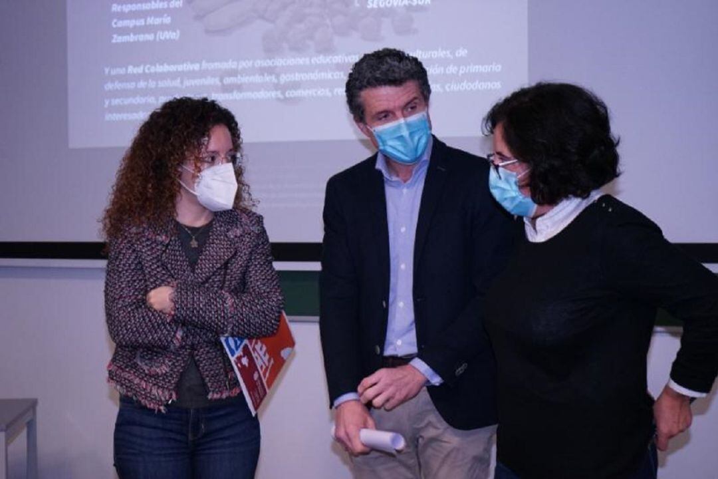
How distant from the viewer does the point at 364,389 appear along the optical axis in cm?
184

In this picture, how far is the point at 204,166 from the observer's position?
2061 mm

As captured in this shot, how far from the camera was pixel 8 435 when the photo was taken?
2.66m

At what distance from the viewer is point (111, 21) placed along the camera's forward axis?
3383 mm

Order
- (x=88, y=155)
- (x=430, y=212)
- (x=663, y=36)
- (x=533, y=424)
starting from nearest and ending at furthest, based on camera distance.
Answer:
(x=533, y=424)
(x=430, y=212)
(x=663, y=36)
(x=88, y=155)

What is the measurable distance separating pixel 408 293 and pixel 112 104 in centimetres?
210

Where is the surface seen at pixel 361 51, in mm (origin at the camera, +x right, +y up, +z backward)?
(13, 831, -3133)

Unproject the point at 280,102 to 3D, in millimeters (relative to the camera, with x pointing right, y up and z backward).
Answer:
(-358, 624, -3221)

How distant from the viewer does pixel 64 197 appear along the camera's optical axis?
3.51 m

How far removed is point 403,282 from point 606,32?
5.32ft

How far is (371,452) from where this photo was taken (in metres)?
2.01

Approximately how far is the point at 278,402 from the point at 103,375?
929mm

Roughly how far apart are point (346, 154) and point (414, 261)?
1336 mm

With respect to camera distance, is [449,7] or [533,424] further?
[449,7]

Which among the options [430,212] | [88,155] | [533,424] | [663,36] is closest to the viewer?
[533,424]

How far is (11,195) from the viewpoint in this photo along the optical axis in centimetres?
357

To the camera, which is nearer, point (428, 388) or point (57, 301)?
point (428, 388)

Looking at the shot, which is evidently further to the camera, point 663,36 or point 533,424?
point 663,36

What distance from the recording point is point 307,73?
10.5 ft

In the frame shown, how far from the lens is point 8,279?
3.70 meters

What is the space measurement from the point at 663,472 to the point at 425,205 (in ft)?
6.41

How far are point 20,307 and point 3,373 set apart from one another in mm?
366

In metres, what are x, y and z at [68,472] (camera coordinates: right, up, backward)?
(-1.51, -1.21, -3.67)
